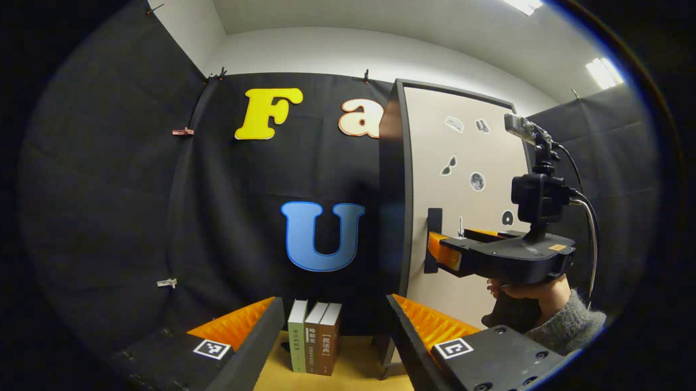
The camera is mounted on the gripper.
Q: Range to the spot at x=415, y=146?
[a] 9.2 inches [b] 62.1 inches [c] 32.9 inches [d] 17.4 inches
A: [d]
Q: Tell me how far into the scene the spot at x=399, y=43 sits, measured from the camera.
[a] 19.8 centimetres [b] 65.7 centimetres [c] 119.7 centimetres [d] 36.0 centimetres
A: [c]
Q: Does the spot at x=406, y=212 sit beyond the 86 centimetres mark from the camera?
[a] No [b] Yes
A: [a]
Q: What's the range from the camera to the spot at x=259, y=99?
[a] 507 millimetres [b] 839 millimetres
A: [b]
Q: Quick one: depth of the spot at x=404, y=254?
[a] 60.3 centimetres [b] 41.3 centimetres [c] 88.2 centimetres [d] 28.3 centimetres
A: [b]
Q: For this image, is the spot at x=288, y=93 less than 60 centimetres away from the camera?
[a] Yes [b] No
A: [b]
